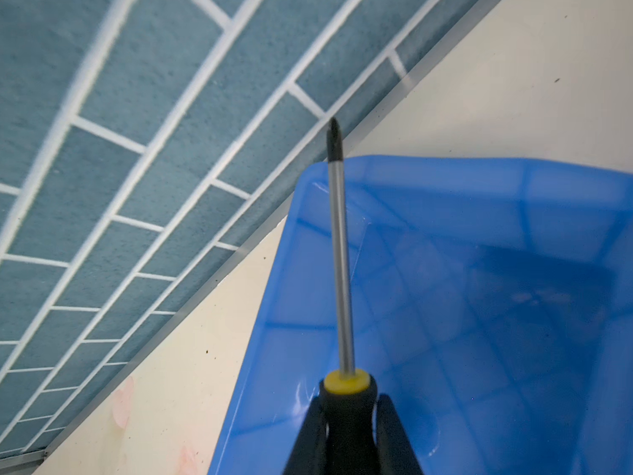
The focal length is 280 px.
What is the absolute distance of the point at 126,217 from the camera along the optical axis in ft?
0.74

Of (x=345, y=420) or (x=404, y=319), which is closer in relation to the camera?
(x=345, y=420)

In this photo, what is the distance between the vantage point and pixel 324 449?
0.07 meters

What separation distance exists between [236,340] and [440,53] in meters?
0.26

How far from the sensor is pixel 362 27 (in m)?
0.17

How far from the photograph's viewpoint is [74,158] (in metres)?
0.18

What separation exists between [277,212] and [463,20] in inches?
7.65

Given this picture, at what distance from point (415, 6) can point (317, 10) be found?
2.56 inches

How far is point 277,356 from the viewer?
0.453 ft

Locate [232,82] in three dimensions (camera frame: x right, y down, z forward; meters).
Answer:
(-0.049, -0.086, 0.176)

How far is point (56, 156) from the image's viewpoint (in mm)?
178

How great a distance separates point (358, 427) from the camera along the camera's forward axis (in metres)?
0.07

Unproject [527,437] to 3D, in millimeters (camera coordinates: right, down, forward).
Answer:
(86, 76, 107)

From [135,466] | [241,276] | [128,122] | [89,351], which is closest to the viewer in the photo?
[128,122]

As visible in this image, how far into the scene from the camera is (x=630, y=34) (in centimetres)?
11.7

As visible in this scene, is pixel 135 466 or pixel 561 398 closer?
pixel 561 398

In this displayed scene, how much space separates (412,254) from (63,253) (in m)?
0.26
